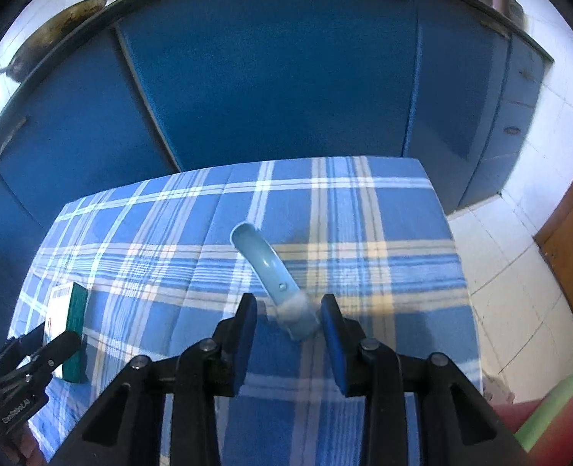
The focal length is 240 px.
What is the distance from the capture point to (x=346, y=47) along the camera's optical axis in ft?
0.888

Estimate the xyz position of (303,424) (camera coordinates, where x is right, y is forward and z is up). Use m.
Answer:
(0.008, 0.086, -0.094)

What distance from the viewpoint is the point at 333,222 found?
0.162m

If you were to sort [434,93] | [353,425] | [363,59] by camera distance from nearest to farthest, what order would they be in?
[353,425] < [363,59] < [434,93]

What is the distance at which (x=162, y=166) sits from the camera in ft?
1.146

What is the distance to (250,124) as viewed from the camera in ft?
1.124

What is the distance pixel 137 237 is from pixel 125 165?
0.229 metres

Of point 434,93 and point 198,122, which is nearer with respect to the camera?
point 198,122

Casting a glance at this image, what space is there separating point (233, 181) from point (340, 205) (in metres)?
0.100

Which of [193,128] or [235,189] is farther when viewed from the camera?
[193,128]

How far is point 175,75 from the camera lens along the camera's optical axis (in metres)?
0.245

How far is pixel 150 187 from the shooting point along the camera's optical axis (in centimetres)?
23.0

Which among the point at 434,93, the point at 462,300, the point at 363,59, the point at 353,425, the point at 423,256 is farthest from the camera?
the point at 434,93

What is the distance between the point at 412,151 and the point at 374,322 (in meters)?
0.502

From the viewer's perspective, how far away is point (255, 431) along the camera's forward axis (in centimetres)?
8.6

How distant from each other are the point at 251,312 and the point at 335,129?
0.376 metres

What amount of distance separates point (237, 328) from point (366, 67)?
16.15 inches

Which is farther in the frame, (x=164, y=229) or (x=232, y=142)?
(x=232, y=142)

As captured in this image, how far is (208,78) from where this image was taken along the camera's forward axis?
265mm

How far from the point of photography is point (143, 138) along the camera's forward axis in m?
0.300

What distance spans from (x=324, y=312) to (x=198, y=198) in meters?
0.152

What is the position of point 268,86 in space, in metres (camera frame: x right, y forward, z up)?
(-0.027, 0.300, 0.220)

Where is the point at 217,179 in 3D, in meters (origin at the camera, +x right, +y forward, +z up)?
(-0.066, 0.214, 0.052)
